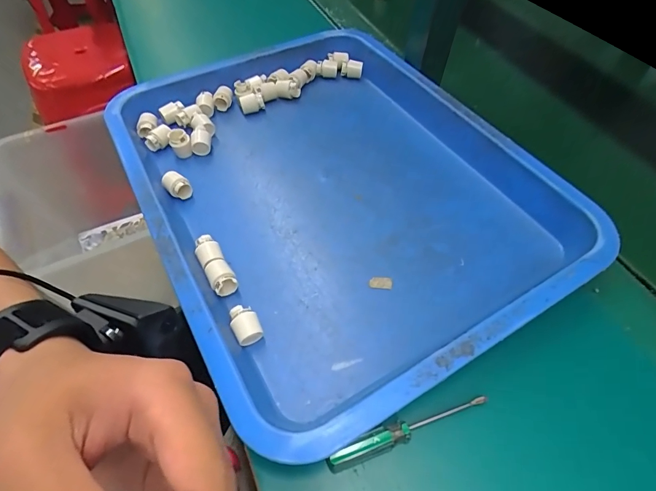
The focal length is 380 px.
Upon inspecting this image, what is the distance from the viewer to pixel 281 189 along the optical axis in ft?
1.28

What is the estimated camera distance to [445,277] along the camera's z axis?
0.33m

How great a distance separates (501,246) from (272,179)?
23.2 centimetres

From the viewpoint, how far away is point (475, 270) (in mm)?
337

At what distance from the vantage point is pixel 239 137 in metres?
0.44

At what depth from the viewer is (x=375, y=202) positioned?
376 mm

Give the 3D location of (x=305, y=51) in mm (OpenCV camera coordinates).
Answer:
(-31, -266, 524)

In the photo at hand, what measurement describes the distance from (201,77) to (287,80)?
0.336 ft

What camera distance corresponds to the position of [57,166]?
42.98 inches

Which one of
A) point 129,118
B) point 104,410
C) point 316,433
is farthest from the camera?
point 129,118

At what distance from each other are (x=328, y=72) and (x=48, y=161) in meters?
0.97

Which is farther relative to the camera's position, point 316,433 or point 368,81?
point 368,81

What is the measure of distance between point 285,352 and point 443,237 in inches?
6.94

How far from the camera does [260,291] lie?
0.32 meters

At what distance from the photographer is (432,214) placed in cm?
36.5

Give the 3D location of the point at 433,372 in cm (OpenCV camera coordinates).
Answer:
(6.9, 8.3, 25.1)

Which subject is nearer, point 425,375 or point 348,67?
point 425,375

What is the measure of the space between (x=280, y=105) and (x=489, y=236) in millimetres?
291

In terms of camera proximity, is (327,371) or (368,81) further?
(368,81)

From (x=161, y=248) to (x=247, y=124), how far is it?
211 mm

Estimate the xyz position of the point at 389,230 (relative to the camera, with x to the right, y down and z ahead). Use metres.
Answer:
(0.057, -0.014, 0.356)

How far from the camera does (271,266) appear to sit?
0.33 meters

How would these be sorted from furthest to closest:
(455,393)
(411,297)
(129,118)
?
(129,118) > (411,297) > (455,393)
